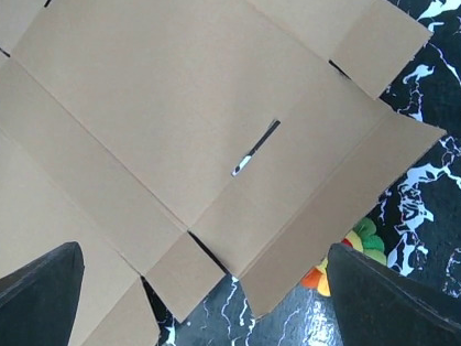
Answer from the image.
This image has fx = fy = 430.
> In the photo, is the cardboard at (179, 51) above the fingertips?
Yes.
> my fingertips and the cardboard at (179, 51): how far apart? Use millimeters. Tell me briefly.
The cardboard is 277mm away.
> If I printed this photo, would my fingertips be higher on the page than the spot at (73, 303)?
Yes.
